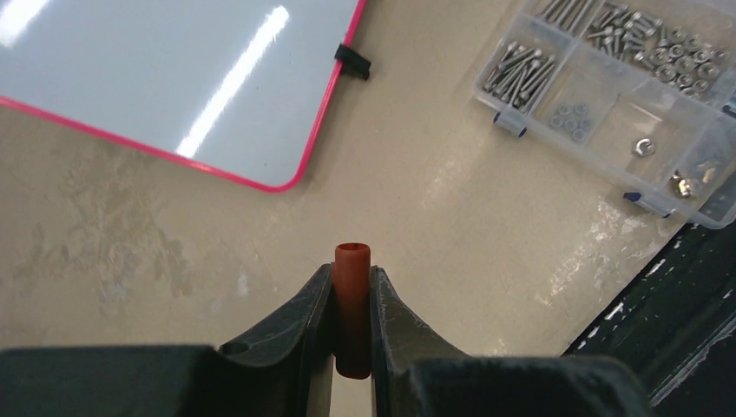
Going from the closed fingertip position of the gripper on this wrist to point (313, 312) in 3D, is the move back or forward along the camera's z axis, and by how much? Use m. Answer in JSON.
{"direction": "back", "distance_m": 0.053}

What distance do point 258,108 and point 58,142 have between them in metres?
0.278

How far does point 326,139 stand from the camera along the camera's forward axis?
0.344 metres

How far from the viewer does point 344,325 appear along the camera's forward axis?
0.376ft

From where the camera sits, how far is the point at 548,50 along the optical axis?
29.6cm

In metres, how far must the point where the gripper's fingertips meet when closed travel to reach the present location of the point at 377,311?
0.051

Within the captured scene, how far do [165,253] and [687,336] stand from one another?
1.519 ft

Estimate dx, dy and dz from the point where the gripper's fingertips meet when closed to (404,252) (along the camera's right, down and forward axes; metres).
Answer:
(0.034, 0.011, 0.180)

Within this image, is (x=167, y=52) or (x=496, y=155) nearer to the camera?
(x=167, y=52)

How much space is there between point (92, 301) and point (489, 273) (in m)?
0.410

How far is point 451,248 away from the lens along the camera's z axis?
12.61 inches

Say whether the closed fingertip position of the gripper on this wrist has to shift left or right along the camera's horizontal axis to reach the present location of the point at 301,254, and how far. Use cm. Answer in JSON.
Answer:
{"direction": "left", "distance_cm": 5.9}

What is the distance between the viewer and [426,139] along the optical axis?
12.83 inches

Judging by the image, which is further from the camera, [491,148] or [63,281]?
[63,281]

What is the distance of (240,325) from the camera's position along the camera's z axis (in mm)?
359

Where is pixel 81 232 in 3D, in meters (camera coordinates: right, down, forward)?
(-0.317, 0.022, 0.399)

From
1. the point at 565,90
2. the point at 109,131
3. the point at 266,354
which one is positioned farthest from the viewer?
the point at 565,90

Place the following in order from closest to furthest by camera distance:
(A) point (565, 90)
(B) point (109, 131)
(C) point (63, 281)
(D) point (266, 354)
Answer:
(D) point (266, 354) → (B) point (109, 131) → (A) point (565, 90) → (C) point (63, 281)

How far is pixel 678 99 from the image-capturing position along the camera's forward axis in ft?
0.852

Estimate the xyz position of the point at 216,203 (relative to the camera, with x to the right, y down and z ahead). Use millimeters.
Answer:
(-155, -8, 366)

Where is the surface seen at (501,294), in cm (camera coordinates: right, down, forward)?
(10.7, 6.9, 31.2)

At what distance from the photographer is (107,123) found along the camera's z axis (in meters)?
0.269

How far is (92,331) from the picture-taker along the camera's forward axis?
394 millimetres

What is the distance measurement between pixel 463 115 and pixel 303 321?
0.891 feet

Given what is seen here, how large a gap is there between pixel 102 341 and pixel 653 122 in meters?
0.558

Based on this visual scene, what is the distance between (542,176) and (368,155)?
0.149 metres
